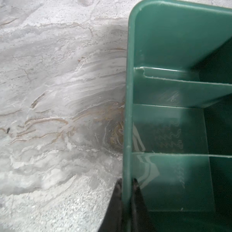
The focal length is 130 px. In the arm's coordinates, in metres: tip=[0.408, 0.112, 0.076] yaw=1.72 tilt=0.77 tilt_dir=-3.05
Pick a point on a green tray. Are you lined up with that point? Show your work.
Green tray: pixel (129, 101)
Going straight down, the gripper lands at: (125, 187)
Gap right in the picture ≈ 0.001 m
Gap up in the picture ≈ 0.051 m
Picture right, in the arm's axes = (cos(yaw), sin(yaw)) = (cos(1.72), sin(1.72)) = (-0.149, 0.989)
Picture up, in the arm's axes = (-sin(yaw), cos(yaw)) = (-0.989, -0.149)
Move = gap right × picture right + gap up × picture up = 0.001 × (-0.149, 0.989) + 0.051 × (-0.989, -0.149) = (-0.051, -0.007) m
Goal = tip + move = (0.408, 0.112) + (-0.051, -0.007) = (0.357, 0.105) m
Distance to move = √((-0.051)² + (-0.007)²) = 0.051 m
Lined up (within 0.02 m)? 0.051 ≥ 0.02, so no
